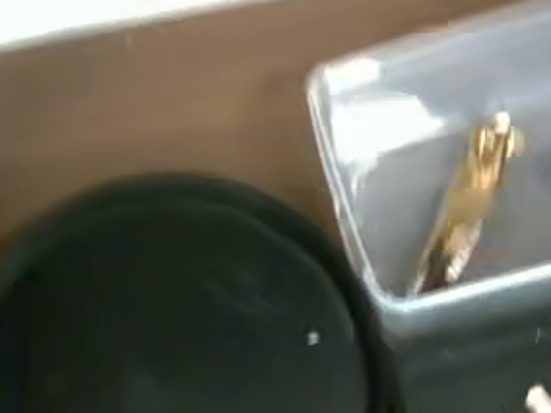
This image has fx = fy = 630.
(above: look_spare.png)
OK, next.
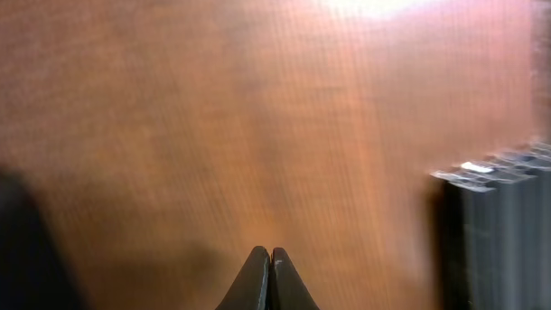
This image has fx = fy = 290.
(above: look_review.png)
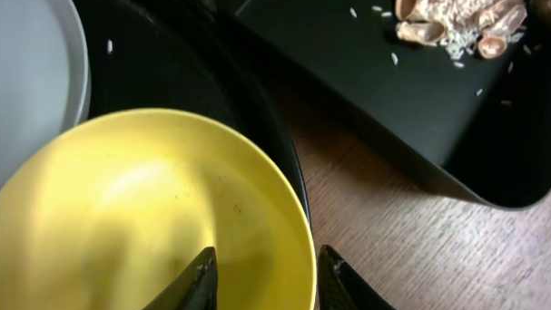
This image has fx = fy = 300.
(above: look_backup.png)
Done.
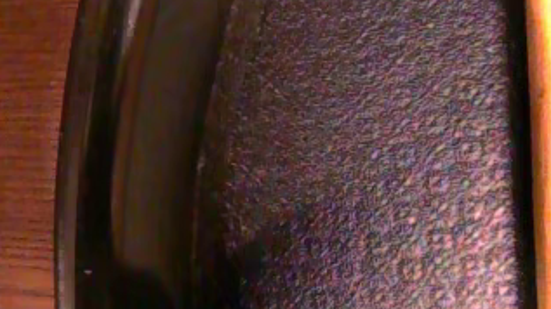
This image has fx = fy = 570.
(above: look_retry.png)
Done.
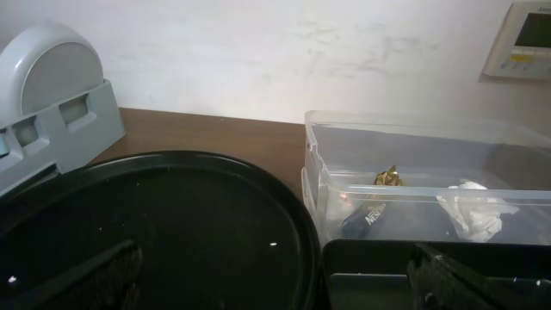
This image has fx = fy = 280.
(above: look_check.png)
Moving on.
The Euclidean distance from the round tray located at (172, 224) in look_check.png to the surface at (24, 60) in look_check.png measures 26.3 cm.
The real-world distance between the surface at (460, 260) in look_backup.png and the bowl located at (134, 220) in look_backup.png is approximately 17.5 cm.
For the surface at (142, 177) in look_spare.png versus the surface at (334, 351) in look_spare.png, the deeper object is the surface at (142, 177) in look_spare.png.
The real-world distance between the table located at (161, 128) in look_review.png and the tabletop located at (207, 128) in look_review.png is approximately 1.8 cm.
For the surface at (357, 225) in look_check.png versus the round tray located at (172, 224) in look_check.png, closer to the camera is the surface at (357, 225) in look_check.png.
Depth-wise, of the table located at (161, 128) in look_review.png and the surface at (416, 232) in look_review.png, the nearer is the table located at (161, 128) in look_review.png.
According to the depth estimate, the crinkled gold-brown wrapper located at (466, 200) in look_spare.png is 47.0 cm from the camera.
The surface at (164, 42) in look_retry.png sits 8.4 cm from the camera.
